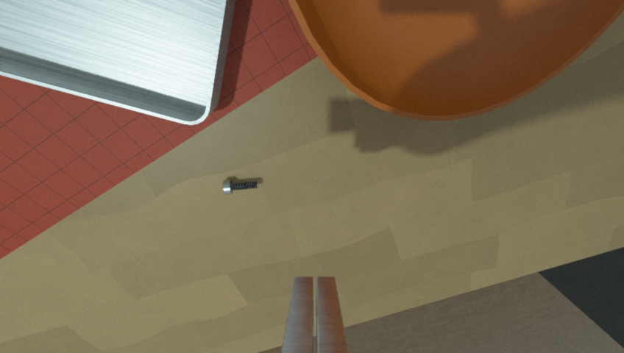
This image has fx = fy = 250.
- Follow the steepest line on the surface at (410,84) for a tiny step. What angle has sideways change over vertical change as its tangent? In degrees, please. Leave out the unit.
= 43
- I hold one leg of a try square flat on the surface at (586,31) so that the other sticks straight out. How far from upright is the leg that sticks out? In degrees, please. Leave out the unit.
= 73
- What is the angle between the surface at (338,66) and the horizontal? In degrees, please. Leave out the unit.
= 69
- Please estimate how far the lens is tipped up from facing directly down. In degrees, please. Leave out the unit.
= 29
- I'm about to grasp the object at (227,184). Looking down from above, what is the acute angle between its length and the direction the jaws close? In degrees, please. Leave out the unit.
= 2
